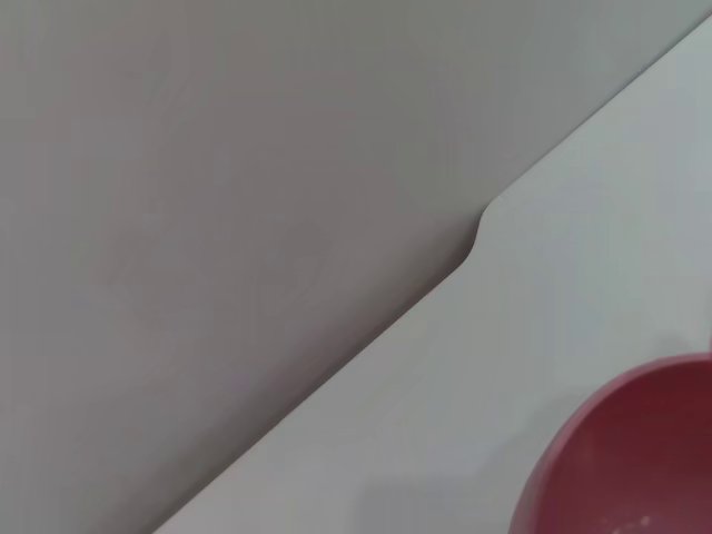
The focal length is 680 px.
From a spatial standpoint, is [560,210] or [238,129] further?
[560,210]

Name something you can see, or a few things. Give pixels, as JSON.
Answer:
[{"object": "pink bowl", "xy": [634, 456]}]

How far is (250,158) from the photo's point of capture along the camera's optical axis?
332 millimetres

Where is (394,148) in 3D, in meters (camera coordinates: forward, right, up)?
(0.407, 0.027, 0.073)

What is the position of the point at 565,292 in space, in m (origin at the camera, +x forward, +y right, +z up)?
(0.434, 0.138, -0.014)

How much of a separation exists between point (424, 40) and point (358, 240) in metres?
0.124

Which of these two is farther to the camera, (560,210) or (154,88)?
(560,210)

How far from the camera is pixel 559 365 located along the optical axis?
40.1cm

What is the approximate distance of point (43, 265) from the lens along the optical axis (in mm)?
284

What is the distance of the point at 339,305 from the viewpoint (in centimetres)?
44.6

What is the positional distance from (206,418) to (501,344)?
0.186 meters

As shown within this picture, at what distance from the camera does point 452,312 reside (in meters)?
0.446

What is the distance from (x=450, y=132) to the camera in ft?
1.426

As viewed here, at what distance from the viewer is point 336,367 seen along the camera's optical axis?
0.479 metres

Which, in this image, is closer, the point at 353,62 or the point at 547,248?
the point at 353,62

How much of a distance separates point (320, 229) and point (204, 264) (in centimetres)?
7.9

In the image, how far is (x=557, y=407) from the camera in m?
0.384

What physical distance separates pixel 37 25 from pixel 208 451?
277 millimetres
